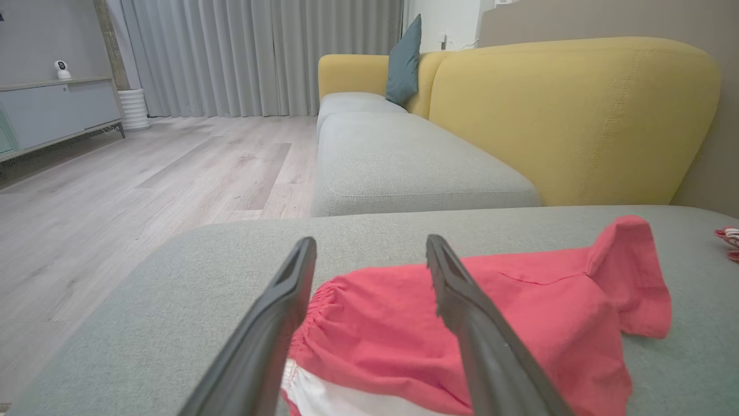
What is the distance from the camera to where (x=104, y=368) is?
225 millimetres

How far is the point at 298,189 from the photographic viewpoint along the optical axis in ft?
4.926

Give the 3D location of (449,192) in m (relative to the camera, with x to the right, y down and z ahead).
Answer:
(0.184, -0.066, 0.651)

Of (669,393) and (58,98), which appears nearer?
(669,393)

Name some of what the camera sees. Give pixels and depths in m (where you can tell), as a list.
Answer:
- yellow backrest (571, 115): 0.650 m
- garment (519, 323)

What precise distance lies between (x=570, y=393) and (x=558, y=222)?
1.070ft

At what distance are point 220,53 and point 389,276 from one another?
12.787 feet

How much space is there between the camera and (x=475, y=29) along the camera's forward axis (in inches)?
65.26

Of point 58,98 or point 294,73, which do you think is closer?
point 58,98

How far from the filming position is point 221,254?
365mm

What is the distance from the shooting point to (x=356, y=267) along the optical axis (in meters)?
0.332

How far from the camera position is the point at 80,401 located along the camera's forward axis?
0.662ft

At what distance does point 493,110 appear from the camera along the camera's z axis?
0.963 meters

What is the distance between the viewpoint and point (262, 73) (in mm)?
3289

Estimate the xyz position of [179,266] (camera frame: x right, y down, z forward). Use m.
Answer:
(-0.238, 0.057, 0.348)

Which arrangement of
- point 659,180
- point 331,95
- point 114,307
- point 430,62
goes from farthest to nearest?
point 331,95 → point 430,62 → point 659,180 → point 114,307

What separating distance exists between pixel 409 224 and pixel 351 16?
3.584 meters

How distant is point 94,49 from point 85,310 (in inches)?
117.98
